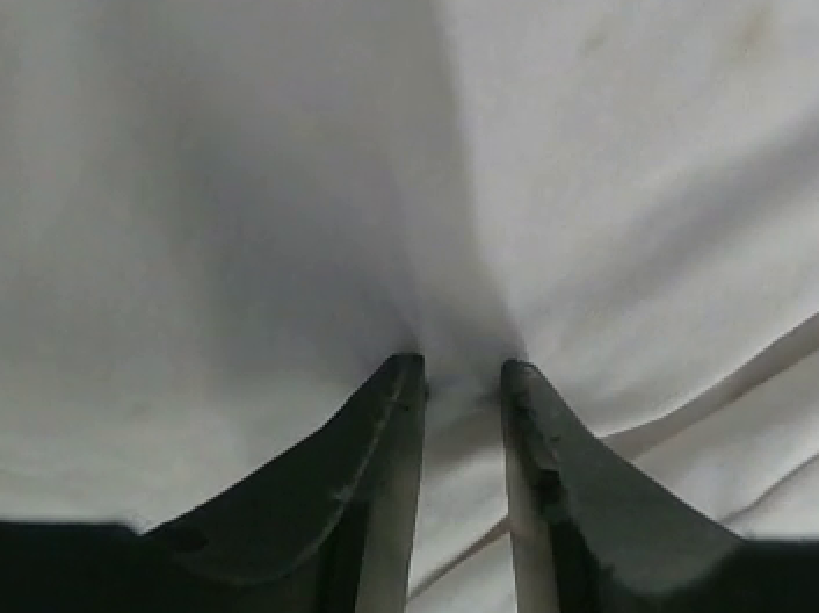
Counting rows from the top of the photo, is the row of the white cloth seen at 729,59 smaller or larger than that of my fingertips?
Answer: Smaller.
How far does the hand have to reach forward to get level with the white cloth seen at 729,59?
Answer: 0.023 m.
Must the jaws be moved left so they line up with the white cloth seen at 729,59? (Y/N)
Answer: N.
